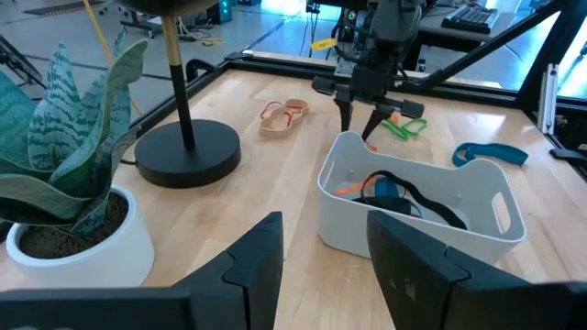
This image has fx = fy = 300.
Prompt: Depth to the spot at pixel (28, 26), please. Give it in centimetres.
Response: 378.8 centimetres

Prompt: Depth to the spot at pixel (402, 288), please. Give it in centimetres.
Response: 7.9 centimetres

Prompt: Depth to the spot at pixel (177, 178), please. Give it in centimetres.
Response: 39.6 centimetres

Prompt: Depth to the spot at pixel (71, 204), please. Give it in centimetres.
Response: 21.3 centimetres

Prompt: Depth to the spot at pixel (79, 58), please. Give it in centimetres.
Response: 304.5 centimetres

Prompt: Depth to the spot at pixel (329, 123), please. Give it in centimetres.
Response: 57.4 centimetres

